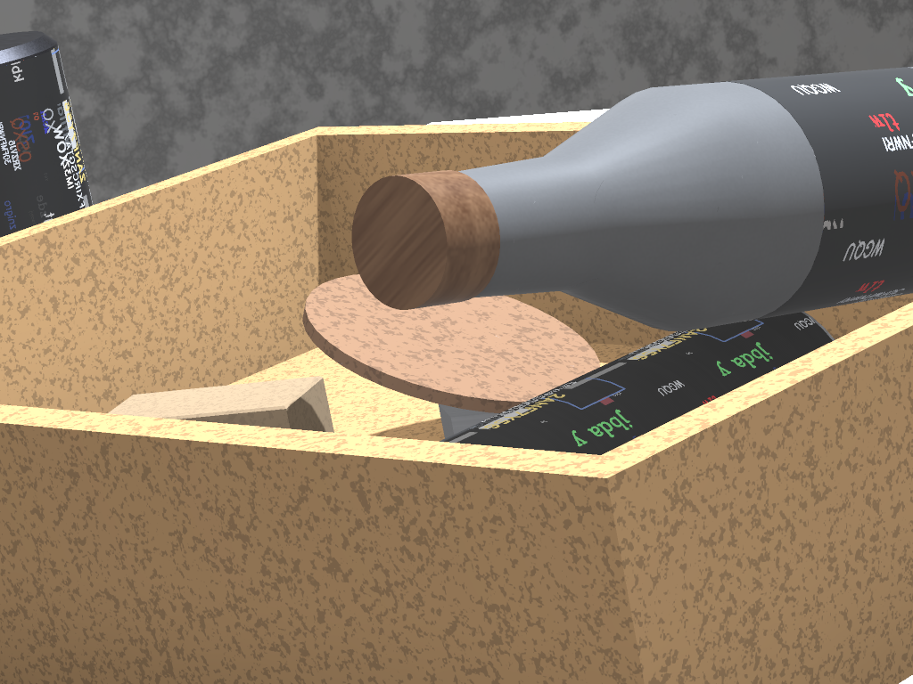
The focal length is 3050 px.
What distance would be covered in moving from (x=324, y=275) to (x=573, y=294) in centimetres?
35.9

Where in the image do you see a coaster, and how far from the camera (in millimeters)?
[447, 346], 887 millimeters

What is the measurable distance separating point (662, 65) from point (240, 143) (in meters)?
0.649

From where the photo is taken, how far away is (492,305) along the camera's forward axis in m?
0.926

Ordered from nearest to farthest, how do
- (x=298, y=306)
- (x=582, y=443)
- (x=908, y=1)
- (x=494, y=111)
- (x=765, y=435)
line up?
(x=765, y=435), (x=582, y=443), (x=298, y=306), (x=494, y=111), (x=908, y=1)

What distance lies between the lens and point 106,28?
3665 millimetres

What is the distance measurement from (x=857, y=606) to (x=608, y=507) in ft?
0.275

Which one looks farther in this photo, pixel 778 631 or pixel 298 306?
pixel 298 306

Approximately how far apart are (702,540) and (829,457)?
0.044 meters

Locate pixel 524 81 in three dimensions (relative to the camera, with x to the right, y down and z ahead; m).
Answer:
(0.089, -0.341, 3.991)

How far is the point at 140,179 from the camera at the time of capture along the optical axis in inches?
146.07

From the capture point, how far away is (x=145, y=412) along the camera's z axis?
93.1 cm

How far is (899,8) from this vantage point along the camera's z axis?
431.3 centimetres

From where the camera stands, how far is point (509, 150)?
3.288ft

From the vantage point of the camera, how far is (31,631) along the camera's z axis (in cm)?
75.6

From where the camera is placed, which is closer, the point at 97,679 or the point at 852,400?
the point at 852,400

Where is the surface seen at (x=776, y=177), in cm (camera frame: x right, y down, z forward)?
(7.6, -3.9, 72.6)

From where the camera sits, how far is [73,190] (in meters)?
1.100
